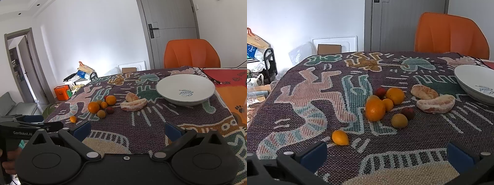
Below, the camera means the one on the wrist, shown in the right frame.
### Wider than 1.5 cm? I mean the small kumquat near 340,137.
yes

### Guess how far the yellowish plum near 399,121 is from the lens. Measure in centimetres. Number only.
30.3

